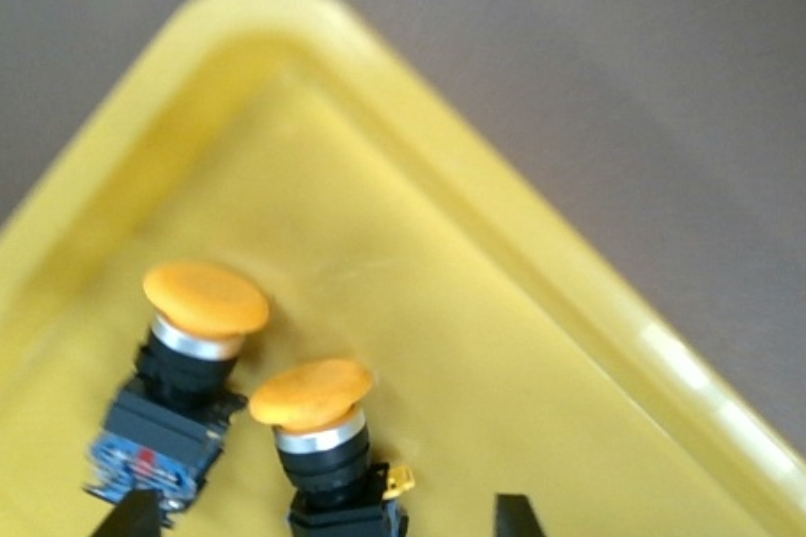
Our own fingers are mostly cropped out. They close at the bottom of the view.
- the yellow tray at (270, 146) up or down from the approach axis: up
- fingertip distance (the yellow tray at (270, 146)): 12 cm
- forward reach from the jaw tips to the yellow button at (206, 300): 5 cm
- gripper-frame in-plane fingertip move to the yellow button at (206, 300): left: 4 cm / up: 4 cm
